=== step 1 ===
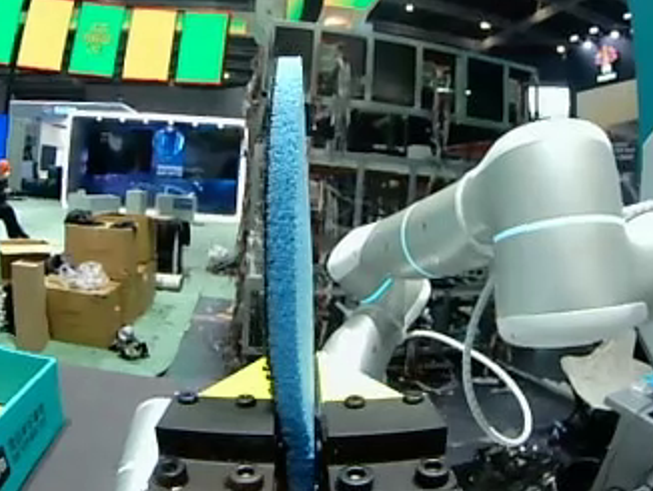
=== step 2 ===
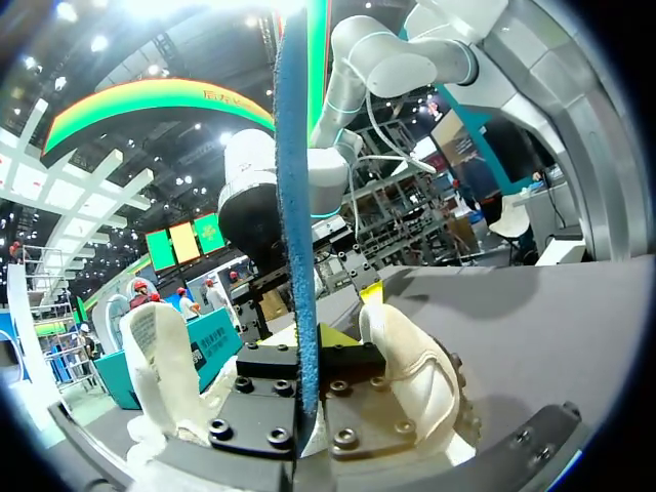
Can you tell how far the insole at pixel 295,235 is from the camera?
about 6 centimetres
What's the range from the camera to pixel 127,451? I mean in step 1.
about 41 centimetres
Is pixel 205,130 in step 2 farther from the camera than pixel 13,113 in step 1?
no
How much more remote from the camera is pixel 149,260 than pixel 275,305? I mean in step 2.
about 261 centimetres
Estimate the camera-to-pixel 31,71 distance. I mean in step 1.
about 533 centimetres
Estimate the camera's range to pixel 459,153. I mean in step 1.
about 261 centimetres
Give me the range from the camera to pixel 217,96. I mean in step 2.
about 355 centimetres
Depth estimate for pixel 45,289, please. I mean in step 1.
about 241 centimetres
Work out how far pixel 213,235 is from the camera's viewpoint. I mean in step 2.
about 680 centimetres
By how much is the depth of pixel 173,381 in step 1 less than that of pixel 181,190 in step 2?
493 centimetres
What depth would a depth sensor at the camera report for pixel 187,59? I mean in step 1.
about 613 centimetres
